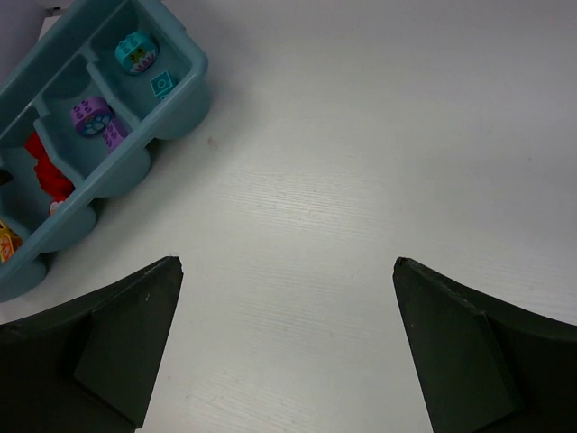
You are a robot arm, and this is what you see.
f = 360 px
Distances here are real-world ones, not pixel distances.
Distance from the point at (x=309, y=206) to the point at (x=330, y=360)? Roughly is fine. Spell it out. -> seventeen centimetres
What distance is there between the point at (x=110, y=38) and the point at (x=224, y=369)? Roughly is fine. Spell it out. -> fifty-four centimetres
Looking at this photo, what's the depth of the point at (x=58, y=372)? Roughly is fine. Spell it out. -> seven centimetres
